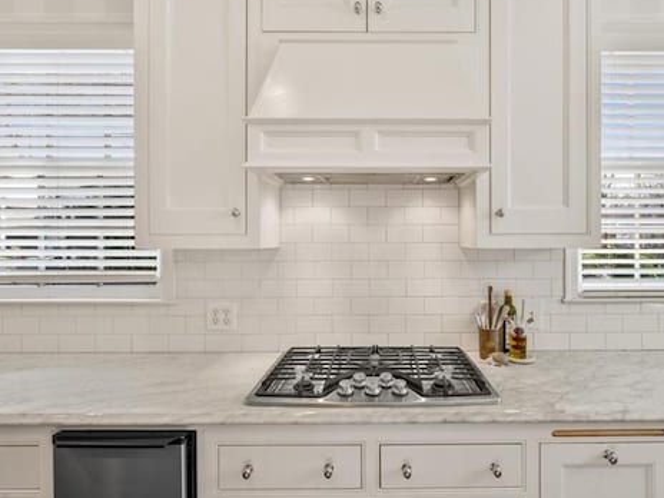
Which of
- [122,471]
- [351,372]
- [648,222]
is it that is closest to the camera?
[122,471]

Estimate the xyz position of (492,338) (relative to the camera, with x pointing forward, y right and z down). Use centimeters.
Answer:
(205, 63, 35)

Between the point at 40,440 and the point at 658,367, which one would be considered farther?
the point at 658,367

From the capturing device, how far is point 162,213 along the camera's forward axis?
191cm

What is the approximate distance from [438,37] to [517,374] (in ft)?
3.89

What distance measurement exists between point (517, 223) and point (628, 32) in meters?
1.02

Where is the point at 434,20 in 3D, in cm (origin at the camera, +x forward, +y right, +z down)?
(184, 35, -78)

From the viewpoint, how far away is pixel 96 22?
2.28 metres

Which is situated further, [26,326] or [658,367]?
[26,326]

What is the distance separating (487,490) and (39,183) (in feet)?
6.80

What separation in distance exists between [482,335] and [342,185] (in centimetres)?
83

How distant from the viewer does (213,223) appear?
1.90 meters

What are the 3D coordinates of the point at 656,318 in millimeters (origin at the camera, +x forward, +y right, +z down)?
(2133, 1345, 287)

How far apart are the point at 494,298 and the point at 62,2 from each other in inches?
83.5

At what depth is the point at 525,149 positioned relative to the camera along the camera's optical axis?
183 cm

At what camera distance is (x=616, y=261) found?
2.17 m

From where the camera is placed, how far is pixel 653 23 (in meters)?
2.11

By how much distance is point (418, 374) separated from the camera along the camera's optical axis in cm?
174

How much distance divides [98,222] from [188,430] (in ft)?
3.71

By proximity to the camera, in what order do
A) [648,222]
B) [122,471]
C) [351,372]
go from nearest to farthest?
[122,471], [351,372], [648,222]

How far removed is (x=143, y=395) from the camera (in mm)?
1675

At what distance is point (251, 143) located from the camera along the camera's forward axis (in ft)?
5.48
